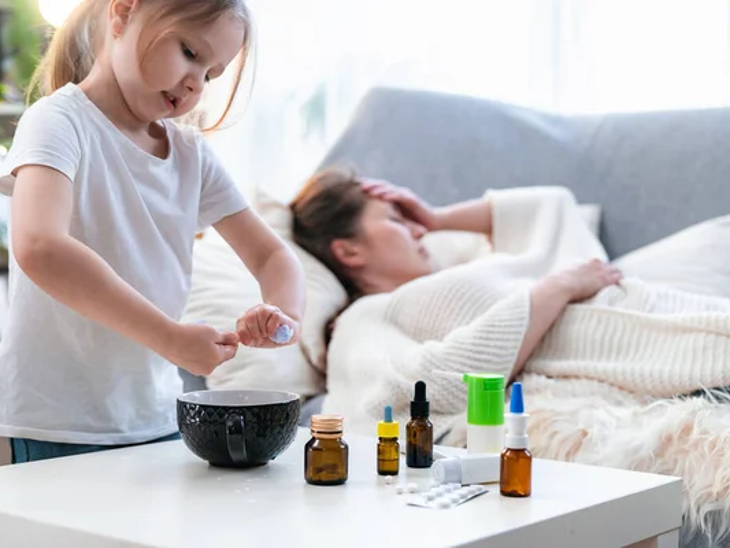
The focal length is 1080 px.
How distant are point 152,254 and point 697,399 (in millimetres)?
733

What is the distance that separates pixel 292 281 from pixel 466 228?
791mm

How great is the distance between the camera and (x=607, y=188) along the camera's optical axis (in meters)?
2.10

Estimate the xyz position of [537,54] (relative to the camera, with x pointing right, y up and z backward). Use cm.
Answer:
(43, 55, -271)

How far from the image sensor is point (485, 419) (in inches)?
43.1

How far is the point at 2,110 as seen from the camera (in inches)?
124

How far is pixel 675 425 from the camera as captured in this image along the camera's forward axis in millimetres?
1346

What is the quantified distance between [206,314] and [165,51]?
0.71m

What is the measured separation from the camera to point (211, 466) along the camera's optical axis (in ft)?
3.62

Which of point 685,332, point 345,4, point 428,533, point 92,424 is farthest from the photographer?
point 345,4

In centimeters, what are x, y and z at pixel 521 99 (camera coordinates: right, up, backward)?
(39, 44, -272)

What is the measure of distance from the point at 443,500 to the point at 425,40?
205 centimetres

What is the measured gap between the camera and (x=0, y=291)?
2990mm

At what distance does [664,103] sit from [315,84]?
98 centimetres

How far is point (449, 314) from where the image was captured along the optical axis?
175 cm

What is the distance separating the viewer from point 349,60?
2.94 m

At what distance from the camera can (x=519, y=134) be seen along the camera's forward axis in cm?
222

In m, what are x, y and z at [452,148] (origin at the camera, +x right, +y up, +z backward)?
(0.18, 0.26, -2.24)

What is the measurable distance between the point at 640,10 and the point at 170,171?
62.2 inches

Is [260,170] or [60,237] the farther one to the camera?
[260,170]

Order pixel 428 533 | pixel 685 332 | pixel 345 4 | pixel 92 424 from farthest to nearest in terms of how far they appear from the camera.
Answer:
1. pixel 345 4
2. pixel 685 332
3. pixel 92 424
4. pixel 428 533

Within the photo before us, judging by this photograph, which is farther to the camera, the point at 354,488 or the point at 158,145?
the point at 158,145

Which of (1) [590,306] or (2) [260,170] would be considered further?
(2) [260,170]
